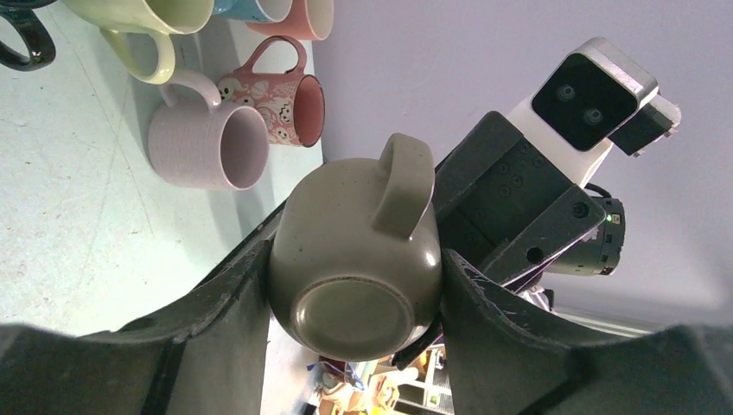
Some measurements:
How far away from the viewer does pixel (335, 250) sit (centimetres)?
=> 10.9 cm
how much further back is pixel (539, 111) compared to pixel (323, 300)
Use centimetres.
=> 9.0 cm
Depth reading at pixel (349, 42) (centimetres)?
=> 70.1 cm
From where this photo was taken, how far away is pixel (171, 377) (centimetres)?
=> 5.6 cm
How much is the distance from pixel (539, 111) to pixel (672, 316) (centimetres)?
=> 84.7 cm
